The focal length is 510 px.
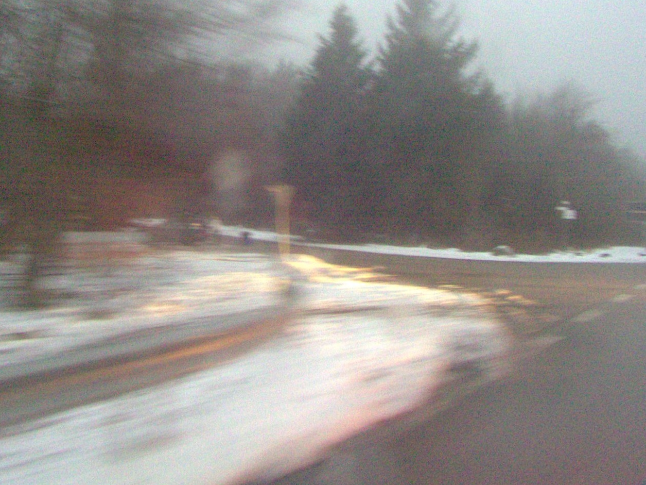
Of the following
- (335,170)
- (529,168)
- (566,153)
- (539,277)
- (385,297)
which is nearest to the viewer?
(385,297)

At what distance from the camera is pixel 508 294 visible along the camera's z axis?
37.1 ft

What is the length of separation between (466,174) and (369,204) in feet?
24.1

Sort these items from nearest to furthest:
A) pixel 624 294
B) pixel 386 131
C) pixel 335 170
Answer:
pixel 624 294 < pixel 335 170 < pixel 386 131

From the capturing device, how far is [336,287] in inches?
436

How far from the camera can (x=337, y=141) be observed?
41122 millimetres

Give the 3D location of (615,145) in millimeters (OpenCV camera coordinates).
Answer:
(21639, -7060, 41124)

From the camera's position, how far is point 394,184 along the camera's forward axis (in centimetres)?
4379

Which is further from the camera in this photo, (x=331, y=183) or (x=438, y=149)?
(x=438, y=149)

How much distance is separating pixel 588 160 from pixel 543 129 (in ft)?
18.6

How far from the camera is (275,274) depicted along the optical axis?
12412 mm

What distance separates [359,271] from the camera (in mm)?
15778

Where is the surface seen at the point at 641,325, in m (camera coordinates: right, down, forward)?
(4.55, 1.14, 8.11)

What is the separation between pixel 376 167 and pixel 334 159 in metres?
4.06

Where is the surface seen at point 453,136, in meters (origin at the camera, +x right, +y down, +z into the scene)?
(9.65, -7.61, 39.56)

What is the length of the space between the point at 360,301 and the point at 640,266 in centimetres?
1499

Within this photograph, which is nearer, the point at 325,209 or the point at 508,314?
the point at 508,314

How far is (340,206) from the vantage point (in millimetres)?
41063

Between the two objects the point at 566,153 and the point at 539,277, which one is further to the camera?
the point at 566,153

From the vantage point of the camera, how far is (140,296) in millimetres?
8734

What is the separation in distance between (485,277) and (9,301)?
1170cm

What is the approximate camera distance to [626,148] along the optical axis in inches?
1750

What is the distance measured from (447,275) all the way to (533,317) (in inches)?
256
